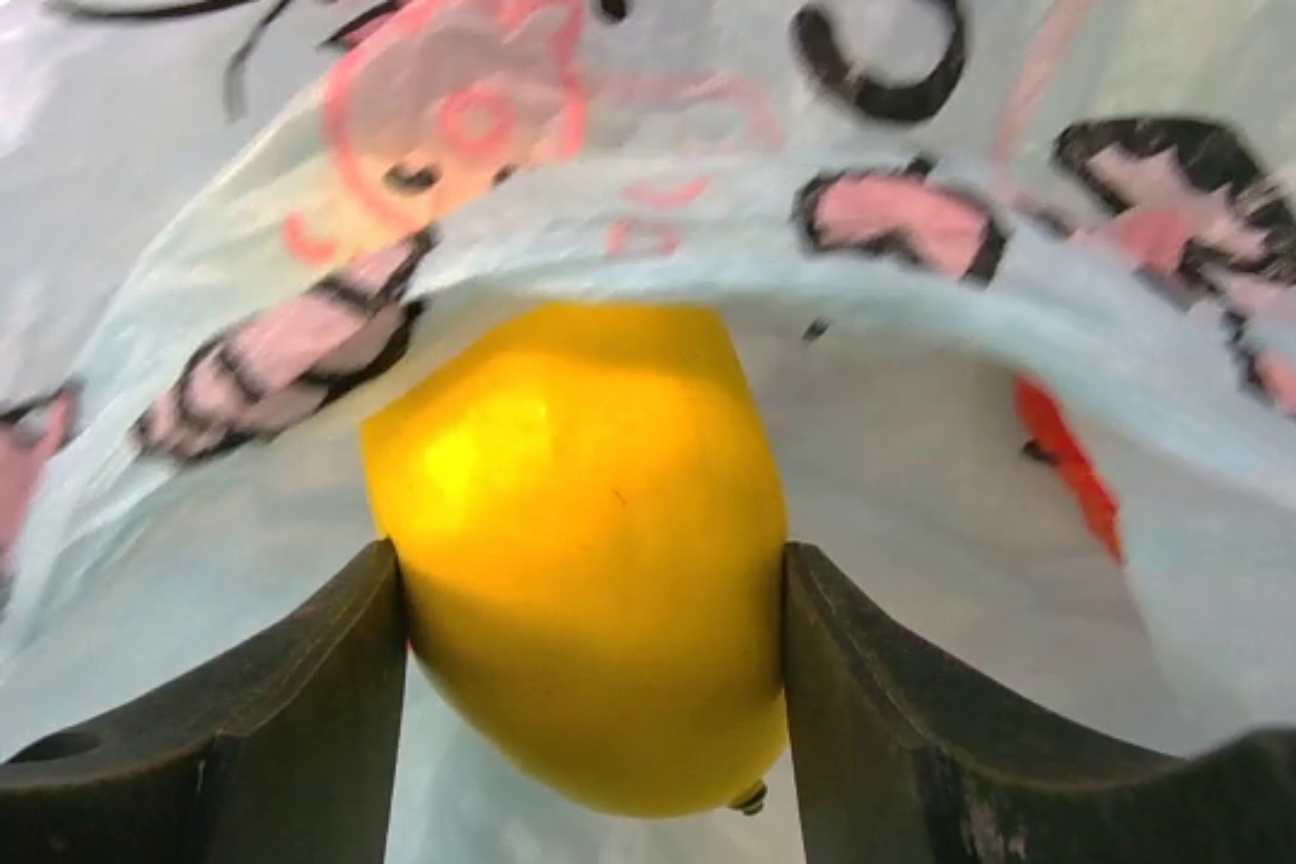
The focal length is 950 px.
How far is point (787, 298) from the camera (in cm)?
11.7
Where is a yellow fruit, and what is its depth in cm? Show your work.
Location: (578, 510)
Endpoints: (521, 315), (673, 816)
Apparent size = √((673 - 521)² + (816 - 315)²) = 524 px
True size ≈ 7.2 cm
Distance from the camera = focal length · true size / apparent size = 950 · 7.2 / 524 = 13.1 cm
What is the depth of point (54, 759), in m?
0.07
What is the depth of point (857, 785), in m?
0.09
